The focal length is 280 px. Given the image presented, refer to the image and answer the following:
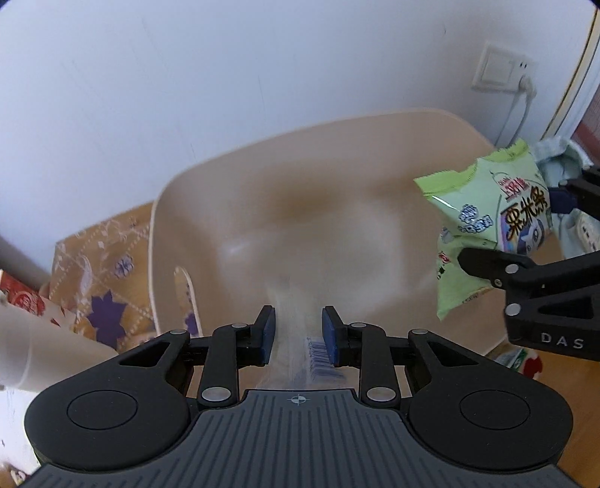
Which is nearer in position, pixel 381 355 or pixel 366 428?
pixel 366 428

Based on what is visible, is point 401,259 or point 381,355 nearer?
point 381,355

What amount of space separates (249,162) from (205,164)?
36mm

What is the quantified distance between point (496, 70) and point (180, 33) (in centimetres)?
46.9

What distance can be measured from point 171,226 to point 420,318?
225 millimetres

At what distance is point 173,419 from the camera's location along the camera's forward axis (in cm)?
4.8

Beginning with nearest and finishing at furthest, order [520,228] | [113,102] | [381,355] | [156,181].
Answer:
[381,355]
[520,228]
[113,102]
[156,181]

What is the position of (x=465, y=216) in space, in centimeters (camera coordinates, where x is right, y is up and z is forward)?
(8.8, 1.7, 13.1)

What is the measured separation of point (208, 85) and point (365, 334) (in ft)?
0.878

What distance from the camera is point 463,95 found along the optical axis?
346mm

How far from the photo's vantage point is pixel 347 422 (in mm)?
51

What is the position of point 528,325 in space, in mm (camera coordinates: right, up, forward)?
(86, -30, 77)

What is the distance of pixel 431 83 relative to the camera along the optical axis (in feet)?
1.039

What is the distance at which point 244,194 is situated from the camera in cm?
23.6

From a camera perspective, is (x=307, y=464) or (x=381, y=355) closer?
(x=307, y=464)

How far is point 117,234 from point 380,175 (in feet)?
1.114

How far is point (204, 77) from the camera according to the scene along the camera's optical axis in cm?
22.6

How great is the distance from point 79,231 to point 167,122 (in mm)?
210

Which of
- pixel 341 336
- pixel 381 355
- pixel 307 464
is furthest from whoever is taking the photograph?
pixel 341 336

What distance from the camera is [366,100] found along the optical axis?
1.028 feet

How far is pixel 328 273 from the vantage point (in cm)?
25.8

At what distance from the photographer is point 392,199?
28.5 centimetres

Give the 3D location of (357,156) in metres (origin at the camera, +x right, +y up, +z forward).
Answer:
(0.052, 0.086, 0.251)
